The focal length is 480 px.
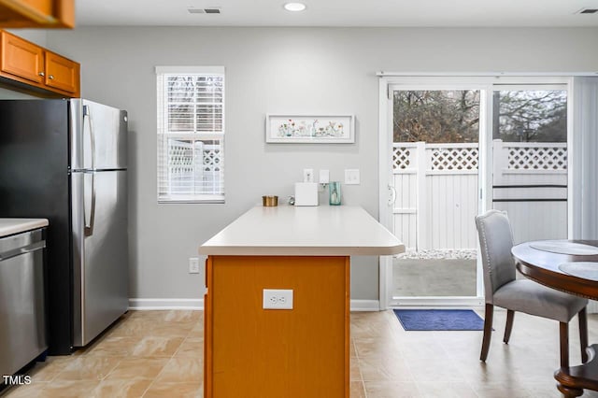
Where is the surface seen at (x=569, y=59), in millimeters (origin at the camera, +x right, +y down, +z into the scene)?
(2276, -1175, 4008)

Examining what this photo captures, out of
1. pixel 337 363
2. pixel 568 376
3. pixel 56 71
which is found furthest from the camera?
pixel 56 71

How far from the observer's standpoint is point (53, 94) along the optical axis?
12.7 feet

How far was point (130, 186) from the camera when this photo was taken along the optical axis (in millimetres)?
4082

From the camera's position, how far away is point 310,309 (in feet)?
6.13

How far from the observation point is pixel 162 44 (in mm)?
4031

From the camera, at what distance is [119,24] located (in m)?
3.98

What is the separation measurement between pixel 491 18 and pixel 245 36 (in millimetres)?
1993

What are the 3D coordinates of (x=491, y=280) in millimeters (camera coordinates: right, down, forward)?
(1177, 501, 2920)

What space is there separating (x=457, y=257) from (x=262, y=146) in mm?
2127

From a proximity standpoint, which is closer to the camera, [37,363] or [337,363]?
[337,363]

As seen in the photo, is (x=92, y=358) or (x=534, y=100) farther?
(x=534, y=100)

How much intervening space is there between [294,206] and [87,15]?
2.21 meters

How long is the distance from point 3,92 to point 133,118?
3.10ft

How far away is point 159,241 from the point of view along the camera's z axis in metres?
4.11

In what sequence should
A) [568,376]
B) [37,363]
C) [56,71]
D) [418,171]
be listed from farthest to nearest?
[418,171]
[56,71]
[37,363]
[568,376]

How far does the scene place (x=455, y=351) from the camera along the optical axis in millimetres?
3143

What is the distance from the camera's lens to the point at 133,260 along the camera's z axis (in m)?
4.11

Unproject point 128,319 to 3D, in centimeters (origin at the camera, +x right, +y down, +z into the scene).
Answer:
(-137, 97, 383)

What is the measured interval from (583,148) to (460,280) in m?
1.60

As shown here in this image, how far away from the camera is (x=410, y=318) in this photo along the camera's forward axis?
12.7 feet

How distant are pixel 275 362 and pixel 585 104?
3.57 m
